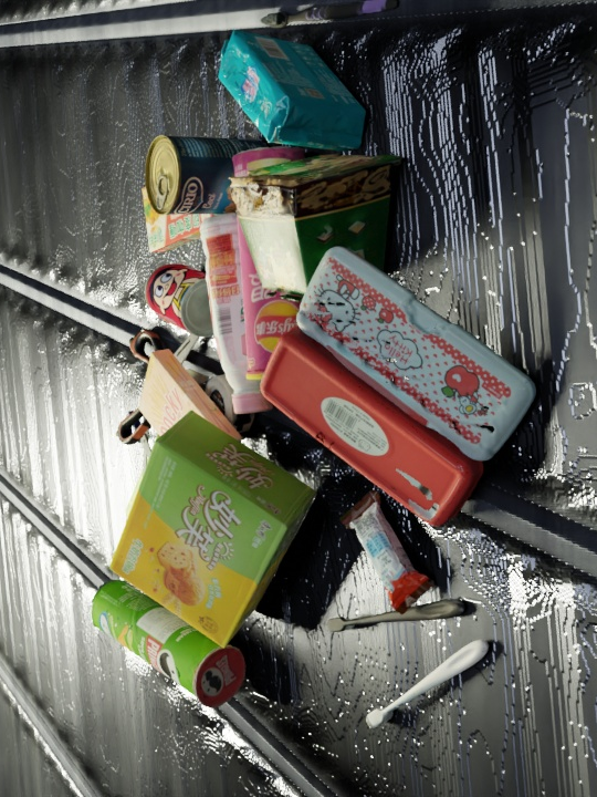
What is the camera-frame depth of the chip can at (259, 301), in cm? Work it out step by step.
Edges: (262, 147), (262, 376)
Physical span across the line of sight ≈ 21.6 cm
Span in the image = 376 - 147 = 229 px
Focal length ≈ 1010 px
Depth = focal length · physical span / span in the image = 1010 · 21.6 / 229 = 95.3 cm
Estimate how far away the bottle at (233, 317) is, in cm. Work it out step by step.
Edges: (213, 214), (249, 413)
Physical span across the line of sight ≈ 20.3 cm
Span in the image = √((249 - 213)² + (413 - 214)²) = 202 px
Depth = focal length · physical span / span in the image = 1010 · 20.3 / 202 = 101.5 cm
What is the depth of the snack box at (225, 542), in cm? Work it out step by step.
Edges: (251, 449), (156, 602)
Physical span across the line of sight ≈ 18.6 cm
Span in the image = √((251 - 156)² + (602 - 449)²) = 180 px
Depth = focal length · physical span / span in the image = 1010 · 18.6 / 180 = 104.4 cm
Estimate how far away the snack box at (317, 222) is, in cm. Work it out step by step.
Edges: (236, 214), (390, 214)
Physical span across the line of sight ≈ 13.3 cm
Span in the image = 390 - 236 = 154 px
Depth = focal length · physical span / span in the image = 1010 · 13.3 / 154 = 87.2 cm
